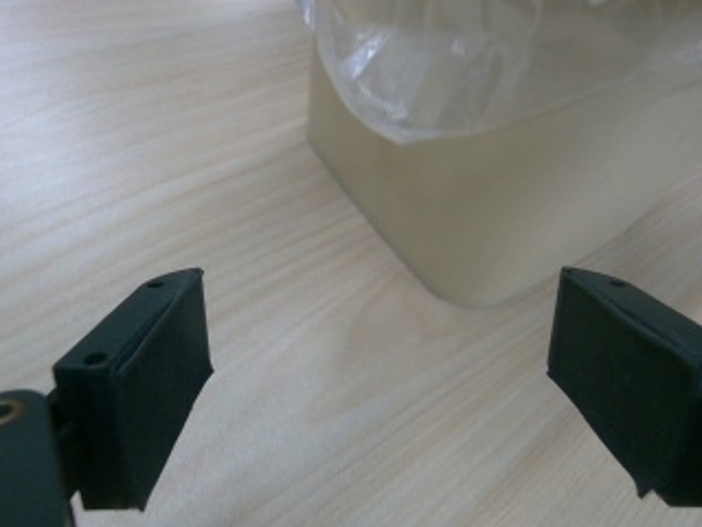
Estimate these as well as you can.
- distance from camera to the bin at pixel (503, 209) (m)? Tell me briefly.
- Around 0.157 metres.
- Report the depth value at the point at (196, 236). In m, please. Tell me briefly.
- About 0.200 metres.
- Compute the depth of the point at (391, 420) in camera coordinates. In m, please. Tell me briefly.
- Depth: 0.168 metres.
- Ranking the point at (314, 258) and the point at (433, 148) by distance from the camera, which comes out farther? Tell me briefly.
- The point at (314, 258), by depth.
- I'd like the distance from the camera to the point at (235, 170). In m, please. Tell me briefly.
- The camera is 0.227 metres from the point at (235, 170).
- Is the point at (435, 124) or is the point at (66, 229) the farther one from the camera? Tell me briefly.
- It would be the point at (66, 229).
